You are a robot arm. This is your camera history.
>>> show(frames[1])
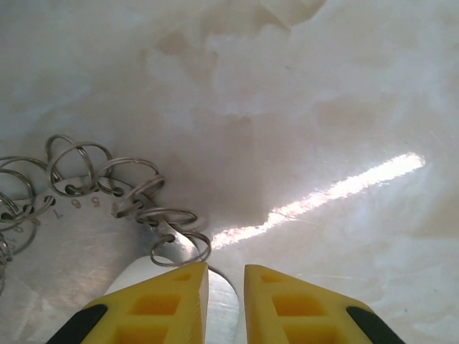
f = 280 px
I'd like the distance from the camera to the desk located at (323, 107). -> Around 107 millimetres.
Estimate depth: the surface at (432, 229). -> 124 millimetres.
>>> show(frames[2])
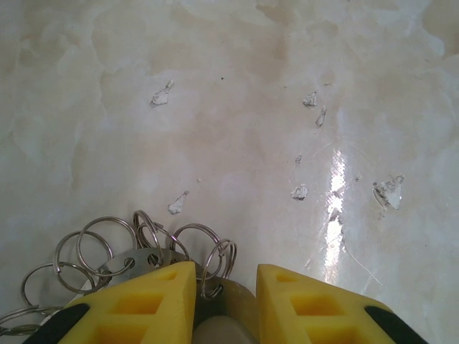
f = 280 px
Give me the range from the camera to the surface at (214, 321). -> 103 millimetres or so.
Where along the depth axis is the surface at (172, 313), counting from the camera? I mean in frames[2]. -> It's roughly 63 millimetres from the lens.
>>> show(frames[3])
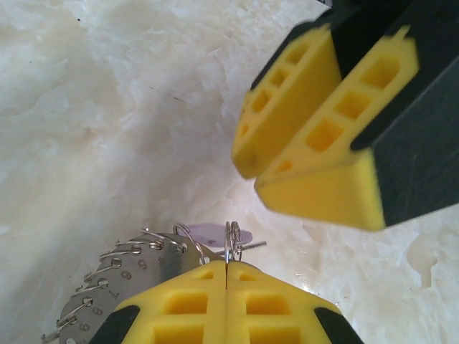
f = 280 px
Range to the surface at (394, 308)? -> About 205 millimetres from the camera.
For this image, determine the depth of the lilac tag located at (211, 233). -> Roughly 196 millimetres.
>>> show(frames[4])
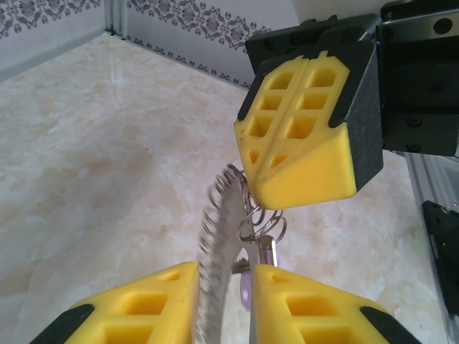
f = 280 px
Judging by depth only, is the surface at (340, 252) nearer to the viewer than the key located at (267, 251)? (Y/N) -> N
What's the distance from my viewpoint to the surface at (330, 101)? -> 103 millimetres or so.
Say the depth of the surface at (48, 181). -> Estimated at 341 millimetres.
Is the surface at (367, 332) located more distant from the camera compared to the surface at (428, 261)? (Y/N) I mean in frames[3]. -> N
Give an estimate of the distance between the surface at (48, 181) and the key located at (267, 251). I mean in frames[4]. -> They're about 327 millimetres apart.
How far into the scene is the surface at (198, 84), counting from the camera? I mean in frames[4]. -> Around 578 millimetres.
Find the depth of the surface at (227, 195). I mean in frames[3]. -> Somewhere near 216 millimetres.
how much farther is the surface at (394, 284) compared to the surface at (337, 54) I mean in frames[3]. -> I'd say 107 millimetres.
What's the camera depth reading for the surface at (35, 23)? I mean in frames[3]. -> It's roughly 254 millimetres from the lens.
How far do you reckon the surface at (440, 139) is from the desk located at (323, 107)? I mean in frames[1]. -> About 51 millimetres.
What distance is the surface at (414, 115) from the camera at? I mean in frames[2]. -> Looks like 141 millimetres.
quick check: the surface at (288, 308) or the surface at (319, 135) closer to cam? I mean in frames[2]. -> The surface at (288, 308) is closest.
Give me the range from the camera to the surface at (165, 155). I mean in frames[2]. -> Close to 126 millimetres.
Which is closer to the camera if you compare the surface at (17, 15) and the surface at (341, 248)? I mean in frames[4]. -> That would be the surface at (341, 248).
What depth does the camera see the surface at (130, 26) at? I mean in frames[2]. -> 142 millimetres, roughly.
